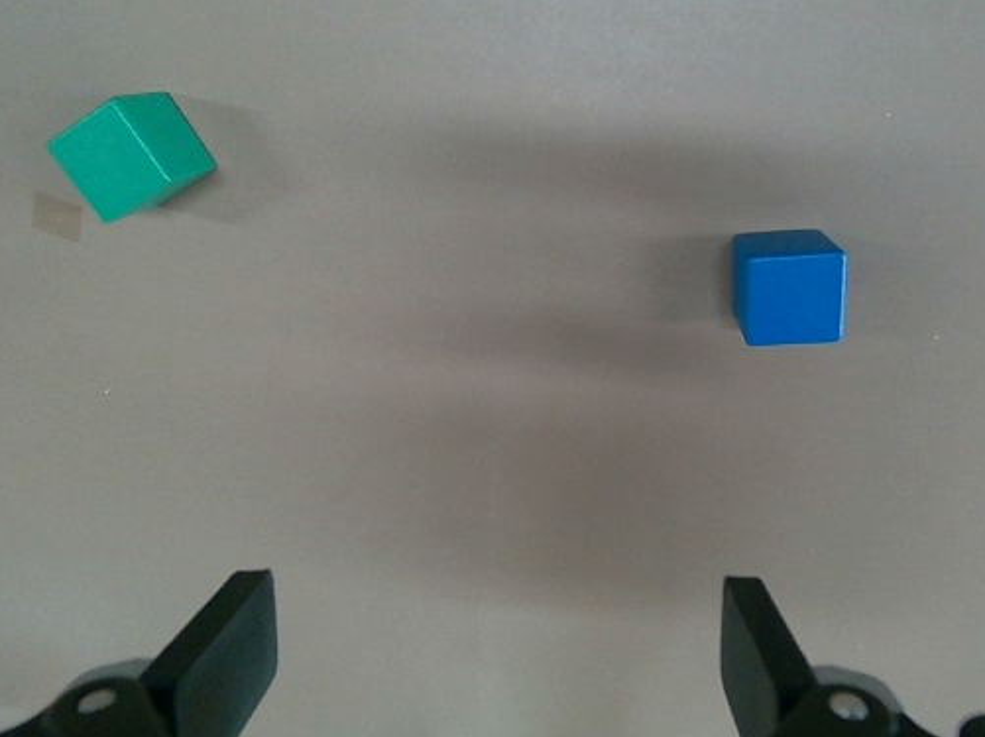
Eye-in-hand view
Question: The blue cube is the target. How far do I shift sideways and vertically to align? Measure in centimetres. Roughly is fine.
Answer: 13 cm to the right, 5 cm up

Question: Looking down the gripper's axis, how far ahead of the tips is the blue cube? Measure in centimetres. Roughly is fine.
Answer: 23 cm

